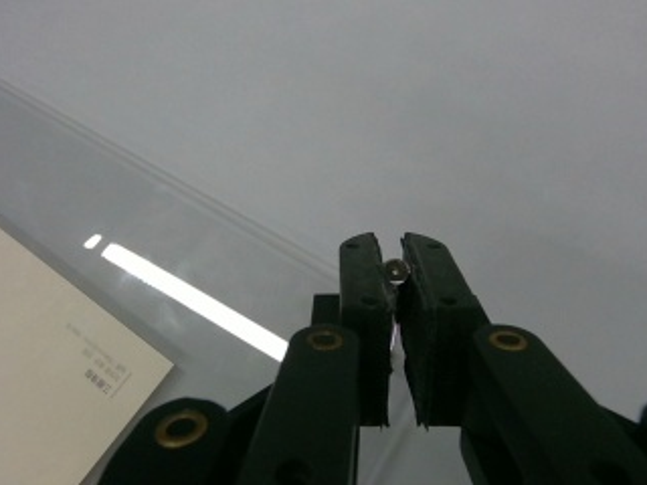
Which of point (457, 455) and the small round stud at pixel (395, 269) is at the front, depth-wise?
the small round stud at pixel (395, 269)
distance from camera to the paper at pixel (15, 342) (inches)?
6.4 inches
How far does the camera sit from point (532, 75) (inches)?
6.9 inches
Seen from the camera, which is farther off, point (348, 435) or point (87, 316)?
point (87, 316)
